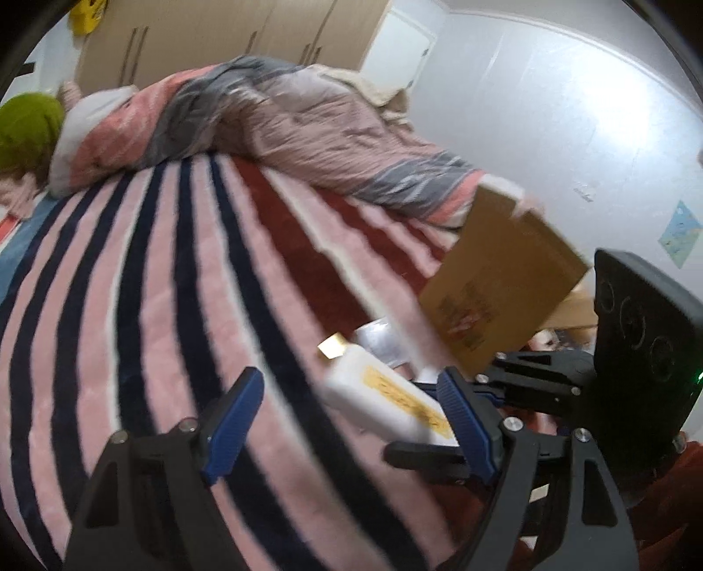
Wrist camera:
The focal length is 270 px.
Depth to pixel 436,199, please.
Around 59.4 centimetres.

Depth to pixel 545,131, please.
Around 141.4 centimetres.

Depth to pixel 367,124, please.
Around 71.4 centimetres.

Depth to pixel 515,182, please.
Around 176.7 centimetres.

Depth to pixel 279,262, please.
Around 32.7 centimetres.

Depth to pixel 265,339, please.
Around 23.9 centimetres.

